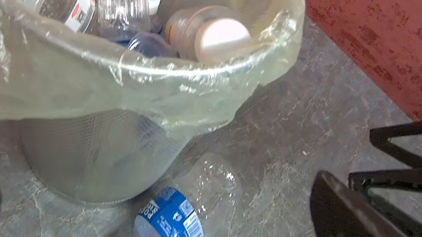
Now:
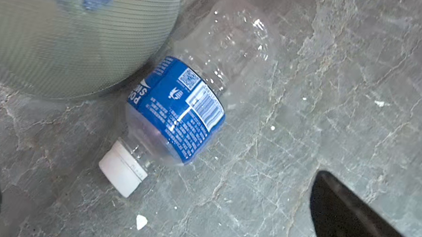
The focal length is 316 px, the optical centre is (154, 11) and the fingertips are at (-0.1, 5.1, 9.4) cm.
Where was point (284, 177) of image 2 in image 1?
out of view
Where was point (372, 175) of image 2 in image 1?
out of view
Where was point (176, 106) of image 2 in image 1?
[177, 226]
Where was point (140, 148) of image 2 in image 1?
out of view
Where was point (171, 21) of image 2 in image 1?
[172, 160]
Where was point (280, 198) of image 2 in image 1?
out of view
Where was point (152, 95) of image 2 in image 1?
[162, 214]
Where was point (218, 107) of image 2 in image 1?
[201, 234]
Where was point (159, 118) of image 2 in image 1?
[165, 232]
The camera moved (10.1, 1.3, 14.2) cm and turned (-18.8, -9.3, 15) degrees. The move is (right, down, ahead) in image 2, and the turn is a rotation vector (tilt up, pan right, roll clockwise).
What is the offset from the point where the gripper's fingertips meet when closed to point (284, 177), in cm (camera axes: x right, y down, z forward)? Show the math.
In image 1: out of view, so can't triangulate
Depth by eye ≈ 24.7 cm
Right of the camera ≈ 10.1 cm
Down from the camera ≈ 12.2 cm
From the fingertips = (right, down, depth) − fingertips = (10.1, 12.2, 24.7) − (-0.1, 5.1, 9.4) = (10.2, 7.1, 15.3) cm
Would closing now pinch that exact spot? no
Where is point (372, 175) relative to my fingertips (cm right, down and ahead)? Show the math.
In image 1: out of view, so can't triangulate
Depth by eye ≈ 24.5 cm
Right of the camera ≈ 17.0 cm
Down from the camera ≈ 11.9 cm
From the fingertips = (right, down, depth) − fingertips = (17.0, 11.9, 24.5) − (-0.1, 5.1, 9.4) = (17.1, 6.8, 15.1) cm
Would closing now pinch that exact spot? no
